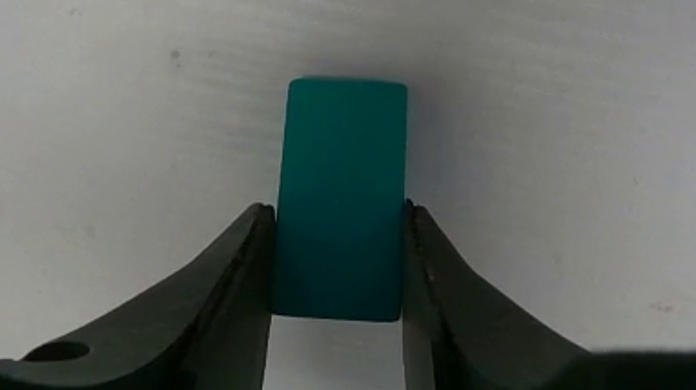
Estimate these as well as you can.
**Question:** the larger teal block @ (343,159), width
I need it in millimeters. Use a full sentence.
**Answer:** The width across the larger teal block @ (343,159) works out to 24mm.

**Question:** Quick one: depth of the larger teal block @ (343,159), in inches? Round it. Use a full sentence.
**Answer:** The estimated depth of the larger teal block @ (343,159) from the camera is 6in.

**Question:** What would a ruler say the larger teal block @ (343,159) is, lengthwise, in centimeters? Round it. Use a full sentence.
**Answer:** Measured along its longest side, the larger teal block @ (343,159) is about 5cm.

